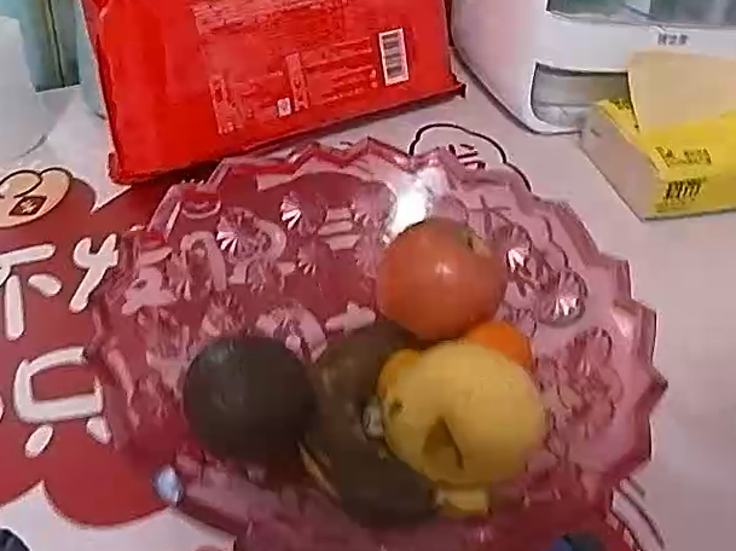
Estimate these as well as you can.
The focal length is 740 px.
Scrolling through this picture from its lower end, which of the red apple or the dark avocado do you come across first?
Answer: the dark avocado
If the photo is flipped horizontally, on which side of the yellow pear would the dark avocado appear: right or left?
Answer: right
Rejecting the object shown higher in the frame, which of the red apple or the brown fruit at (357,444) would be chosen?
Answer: the brown fruit
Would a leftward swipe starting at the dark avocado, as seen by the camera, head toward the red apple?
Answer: no
